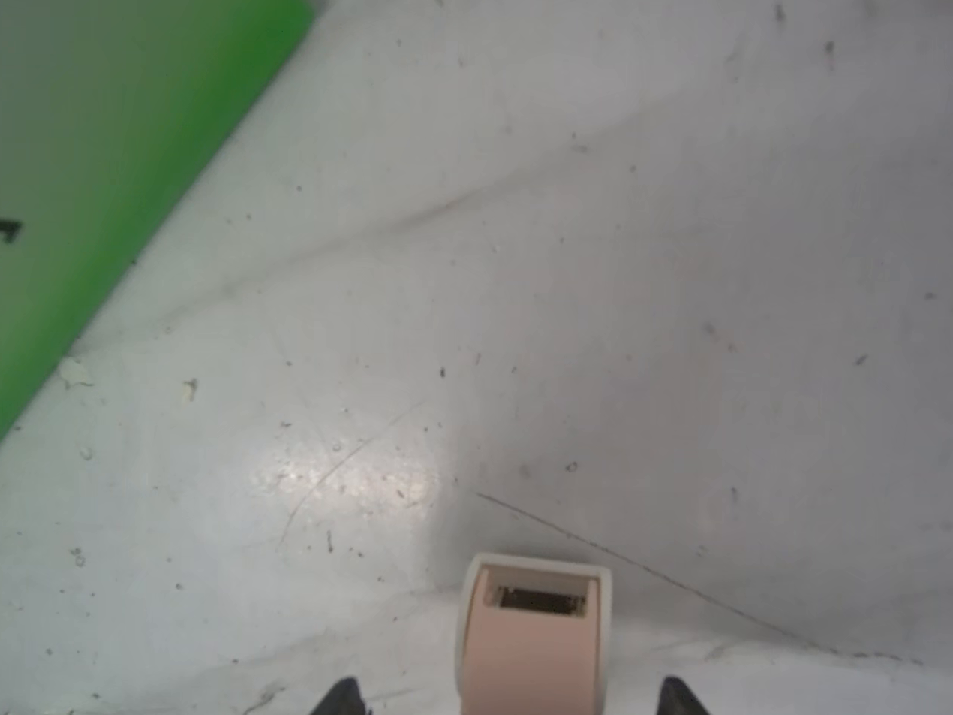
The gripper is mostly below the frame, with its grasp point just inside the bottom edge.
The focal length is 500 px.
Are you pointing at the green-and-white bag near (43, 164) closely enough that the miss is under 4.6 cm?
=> No.
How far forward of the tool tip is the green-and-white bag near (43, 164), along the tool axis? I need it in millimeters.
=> The green-and-white bag near (43, 164) is 17 mm ahead.
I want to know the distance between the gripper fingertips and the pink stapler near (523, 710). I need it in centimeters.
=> The pink stapler near (523, 710) is 0.8 cm away.
